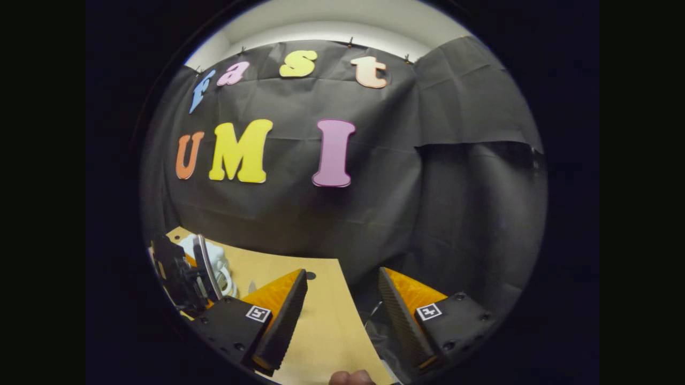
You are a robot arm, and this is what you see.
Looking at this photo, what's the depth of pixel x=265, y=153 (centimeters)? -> The camera is 72.4 cm from pixel x=265, y=153.
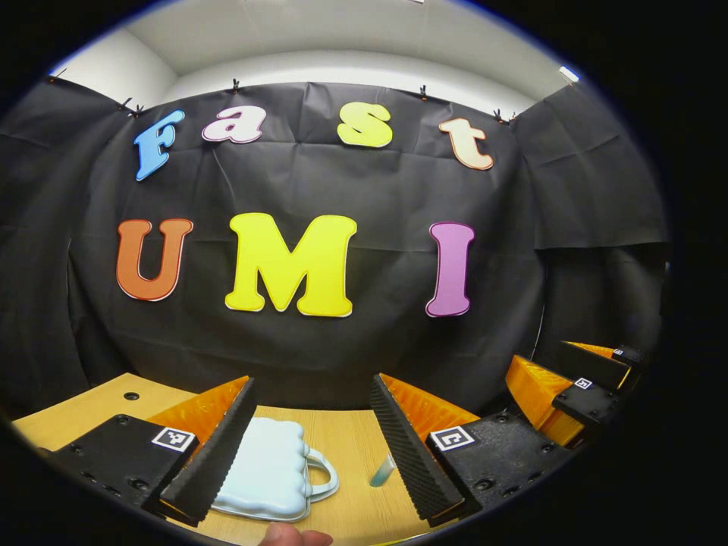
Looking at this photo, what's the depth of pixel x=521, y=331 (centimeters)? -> The camera is 64.4 cm from pixel x=521, y=331.
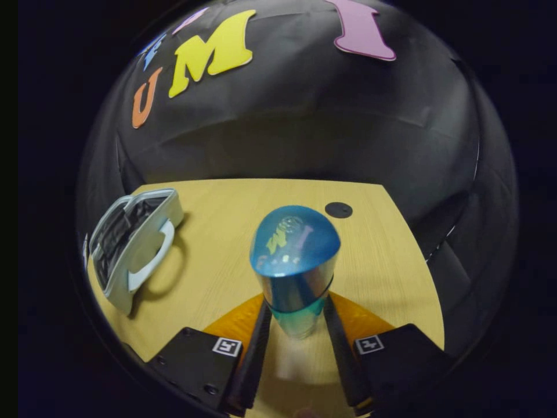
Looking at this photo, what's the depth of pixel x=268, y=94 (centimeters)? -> The camera is 47.3 cm from pixel x=268, y=94.
